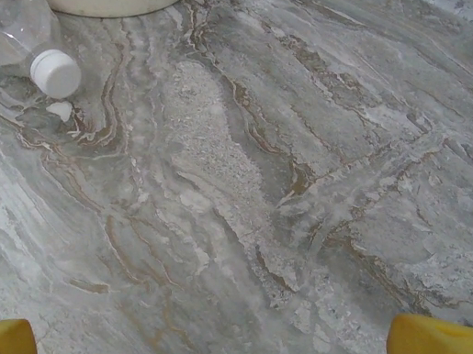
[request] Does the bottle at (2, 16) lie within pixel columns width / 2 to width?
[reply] No.
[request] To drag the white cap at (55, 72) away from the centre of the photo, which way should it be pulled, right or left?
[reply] Left.
